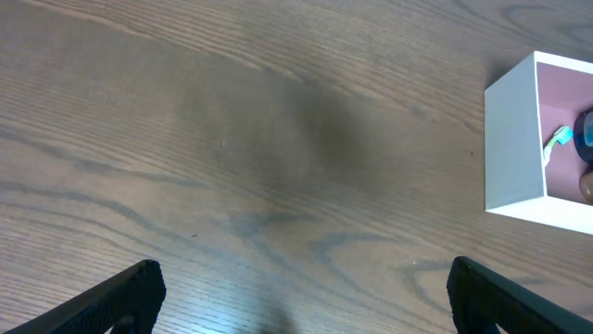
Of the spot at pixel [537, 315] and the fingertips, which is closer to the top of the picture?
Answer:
the fingertips
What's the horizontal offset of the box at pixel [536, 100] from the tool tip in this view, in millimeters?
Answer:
273 millimeters to the right
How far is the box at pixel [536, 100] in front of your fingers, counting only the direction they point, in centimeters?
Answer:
approx. 27.3 centimeters
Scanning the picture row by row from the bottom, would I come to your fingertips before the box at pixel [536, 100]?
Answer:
yes
